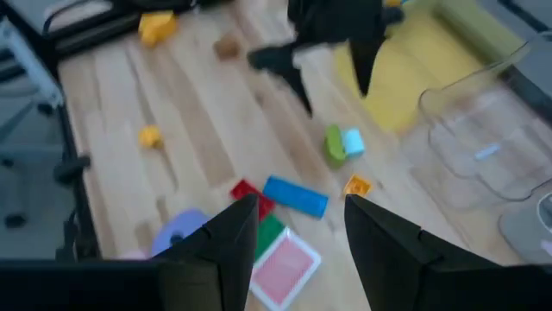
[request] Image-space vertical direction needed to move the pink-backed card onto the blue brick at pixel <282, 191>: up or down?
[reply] up
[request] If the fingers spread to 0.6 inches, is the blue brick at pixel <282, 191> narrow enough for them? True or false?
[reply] false
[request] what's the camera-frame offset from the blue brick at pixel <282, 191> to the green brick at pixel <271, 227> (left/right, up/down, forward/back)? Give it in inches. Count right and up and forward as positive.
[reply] [-0.6, -1.9, -1.0]
